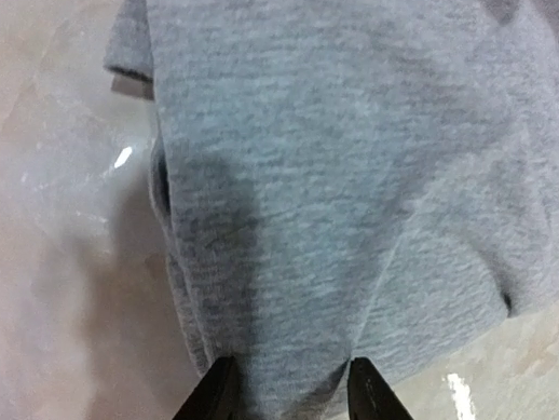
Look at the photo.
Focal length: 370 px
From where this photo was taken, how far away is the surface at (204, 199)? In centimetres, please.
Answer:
8.5 centimetres, roughly.
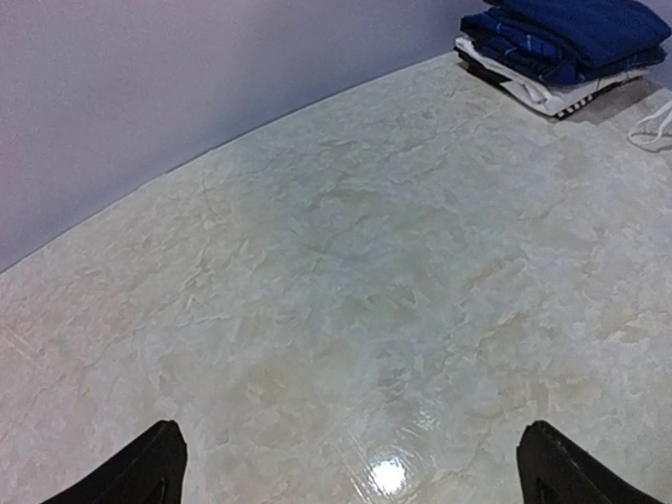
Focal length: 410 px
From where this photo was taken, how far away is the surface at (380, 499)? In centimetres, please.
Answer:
23.5 centimetres, roughly.
